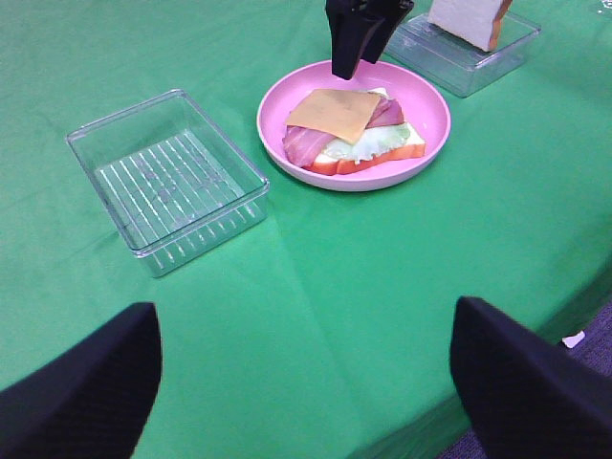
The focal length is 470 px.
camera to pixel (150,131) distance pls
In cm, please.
Estimated at 53.2 centimetres.

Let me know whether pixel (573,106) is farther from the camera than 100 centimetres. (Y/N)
N

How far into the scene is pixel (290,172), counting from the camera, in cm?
Around 48.1 centimetres.

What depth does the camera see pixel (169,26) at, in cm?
Maybe 71.8 centimetres.

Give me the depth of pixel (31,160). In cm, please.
53.2 centimetres from the camera.

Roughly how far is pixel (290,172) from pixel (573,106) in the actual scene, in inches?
It comes to 13.7 inches.

